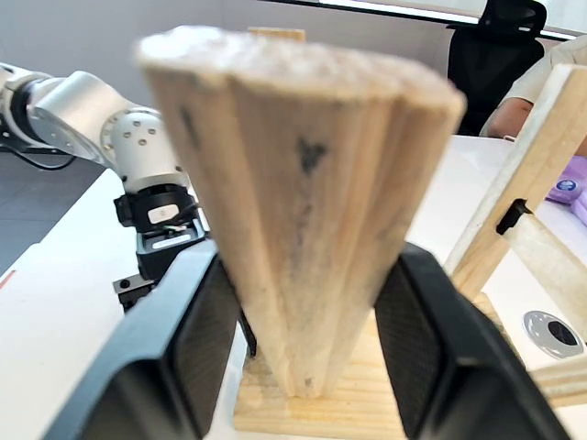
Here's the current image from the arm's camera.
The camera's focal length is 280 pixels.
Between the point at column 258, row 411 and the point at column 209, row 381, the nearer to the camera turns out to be the point at column 209, row 381.
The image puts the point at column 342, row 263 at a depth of 68 millimeters.
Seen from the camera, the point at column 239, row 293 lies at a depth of 81 millimeters.
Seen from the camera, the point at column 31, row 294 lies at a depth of 267 millimeters.
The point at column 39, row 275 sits 284 millimeters from the camera.
